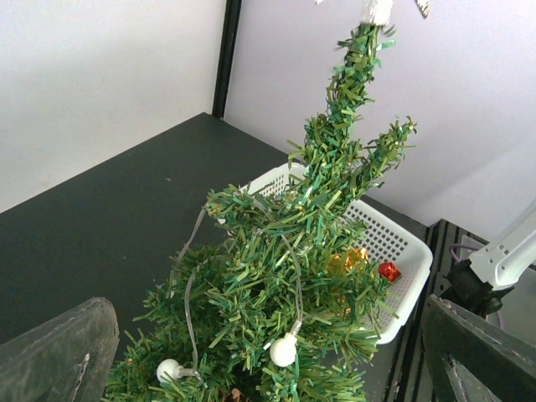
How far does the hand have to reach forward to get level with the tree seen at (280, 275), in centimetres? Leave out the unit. 8.6
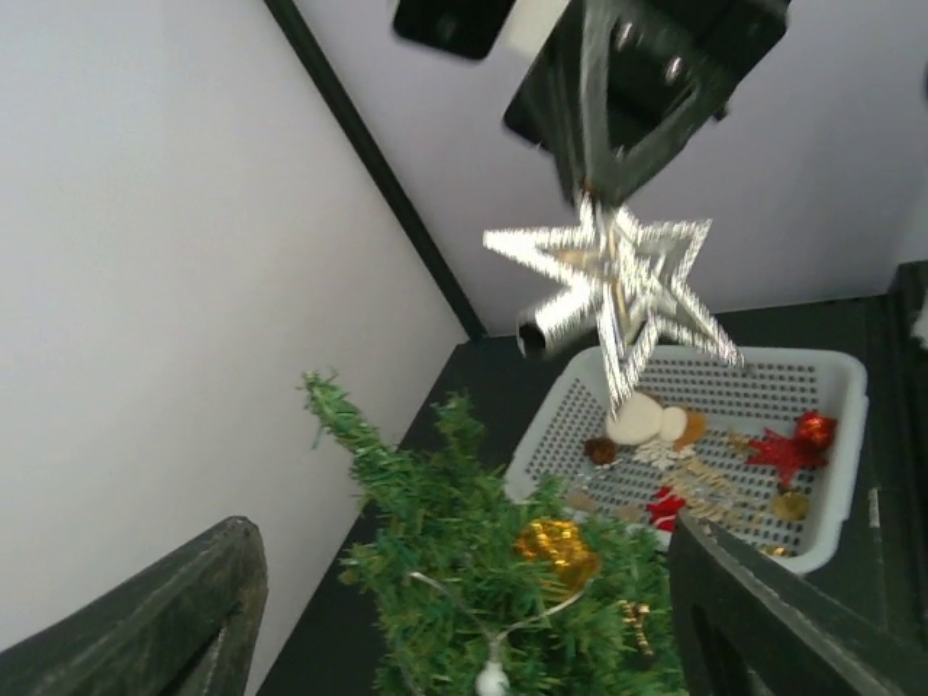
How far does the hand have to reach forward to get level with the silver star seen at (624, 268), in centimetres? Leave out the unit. 9.1
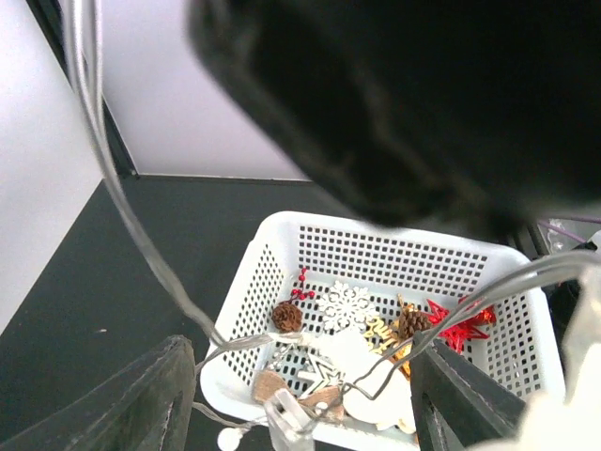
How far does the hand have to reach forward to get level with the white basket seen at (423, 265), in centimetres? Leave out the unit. 36.0
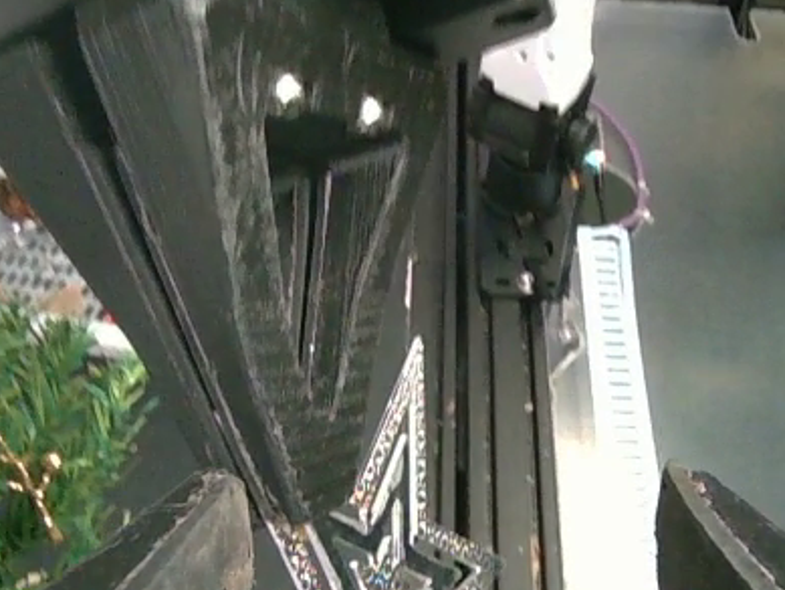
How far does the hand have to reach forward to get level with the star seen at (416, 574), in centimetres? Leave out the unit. 3.5
